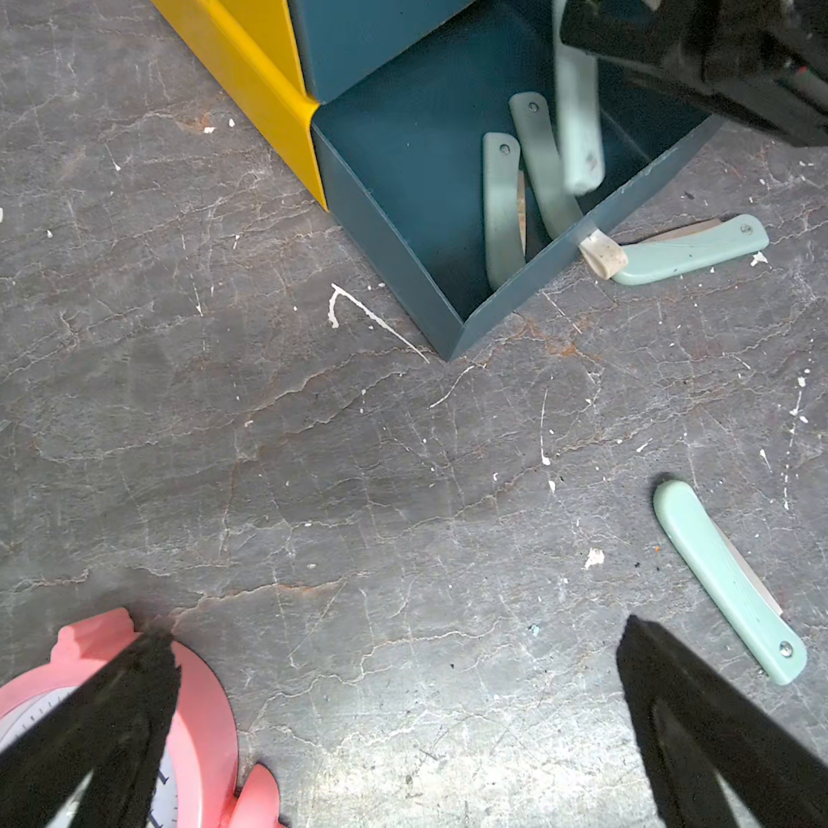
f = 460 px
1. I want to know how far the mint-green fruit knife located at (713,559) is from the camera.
~224 millimetres
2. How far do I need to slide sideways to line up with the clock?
left: 78 millimetres
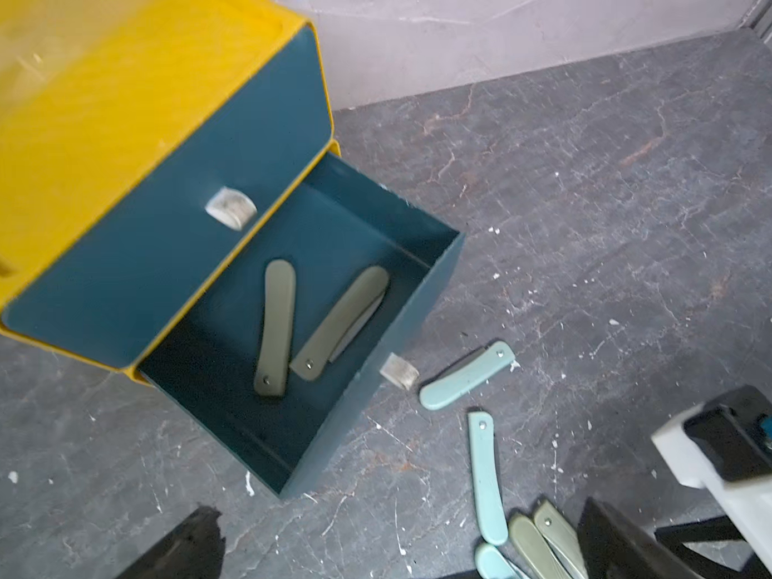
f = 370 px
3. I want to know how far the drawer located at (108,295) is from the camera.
~169 millimetres
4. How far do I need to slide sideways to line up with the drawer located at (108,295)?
left: 133 millimetres
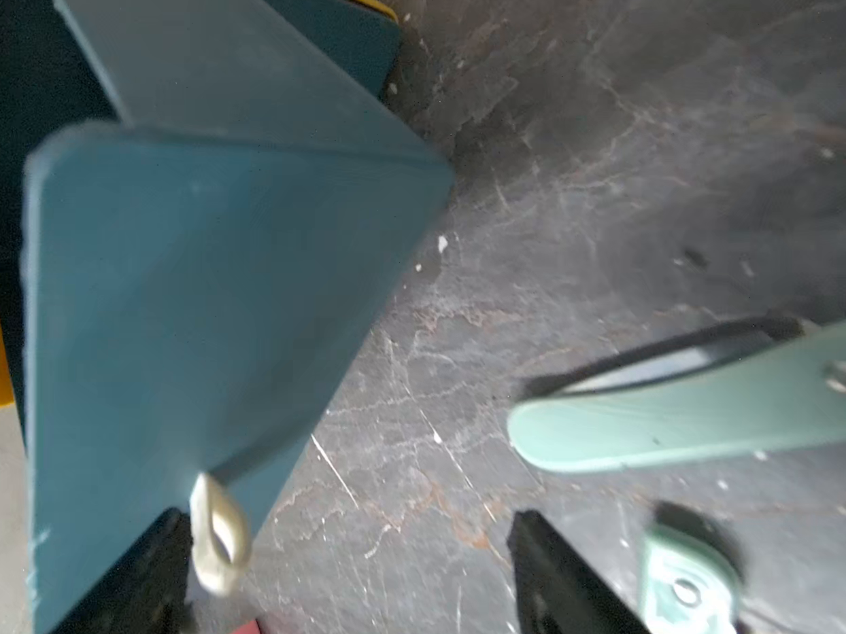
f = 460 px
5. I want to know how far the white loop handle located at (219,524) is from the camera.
~106 millimetres
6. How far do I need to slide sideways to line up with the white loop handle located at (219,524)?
left: 32 millimetres
